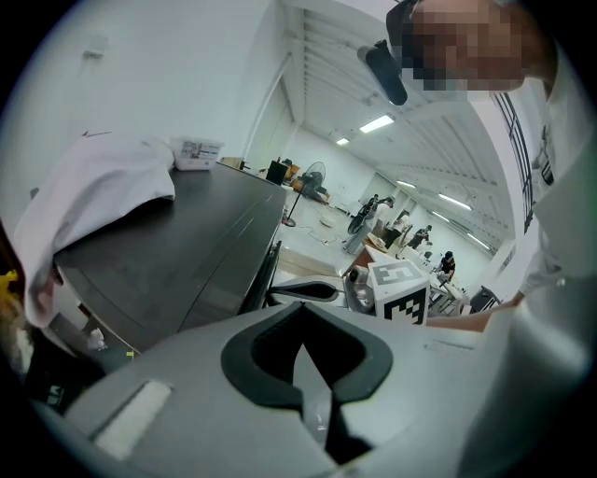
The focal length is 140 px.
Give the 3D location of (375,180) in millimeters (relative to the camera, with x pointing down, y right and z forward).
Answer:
(-2039, 2834, 4679)

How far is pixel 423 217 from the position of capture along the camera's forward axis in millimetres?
4403

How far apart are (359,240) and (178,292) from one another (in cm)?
321.4

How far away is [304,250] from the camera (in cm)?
241.5

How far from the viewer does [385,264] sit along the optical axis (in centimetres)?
17.0

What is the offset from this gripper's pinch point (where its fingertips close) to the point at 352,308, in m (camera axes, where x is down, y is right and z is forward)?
(0.033, 0.055, 0.040)

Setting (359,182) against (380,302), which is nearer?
(380,302)

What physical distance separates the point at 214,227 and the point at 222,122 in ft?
4.75

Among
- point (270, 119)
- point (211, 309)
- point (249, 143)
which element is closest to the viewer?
point (211, 309)

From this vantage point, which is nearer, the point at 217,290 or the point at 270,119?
the point at 217,290

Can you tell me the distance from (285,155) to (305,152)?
0.73 m

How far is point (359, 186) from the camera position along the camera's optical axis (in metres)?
4.83

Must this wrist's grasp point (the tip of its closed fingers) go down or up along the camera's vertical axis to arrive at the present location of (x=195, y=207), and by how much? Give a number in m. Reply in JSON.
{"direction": "up", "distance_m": 0.100}

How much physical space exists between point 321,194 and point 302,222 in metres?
2.23

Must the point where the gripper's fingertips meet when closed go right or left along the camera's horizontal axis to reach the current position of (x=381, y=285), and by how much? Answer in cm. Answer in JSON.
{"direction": "right", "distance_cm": 8.2}

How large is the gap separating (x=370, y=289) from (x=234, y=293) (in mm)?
155

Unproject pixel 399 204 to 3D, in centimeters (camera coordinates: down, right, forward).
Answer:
(-116.1, 381.5, 463.6)

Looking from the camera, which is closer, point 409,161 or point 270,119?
point 270,119

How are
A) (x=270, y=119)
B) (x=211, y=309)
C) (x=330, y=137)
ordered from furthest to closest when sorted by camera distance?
1. (x=330, y=137)
2. (x=270, y=119)
3. (x=211, y=309)

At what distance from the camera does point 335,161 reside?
468.2cm

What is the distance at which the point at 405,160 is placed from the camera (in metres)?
3.31

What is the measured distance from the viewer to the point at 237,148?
1569 mm

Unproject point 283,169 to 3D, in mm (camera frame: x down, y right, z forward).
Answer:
(-1449, -349, 2916)

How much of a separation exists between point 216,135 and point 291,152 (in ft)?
14.13

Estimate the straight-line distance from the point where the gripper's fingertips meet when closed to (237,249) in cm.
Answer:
11.4

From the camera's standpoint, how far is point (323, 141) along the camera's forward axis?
4.51 metres

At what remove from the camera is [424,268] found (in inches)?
169.40
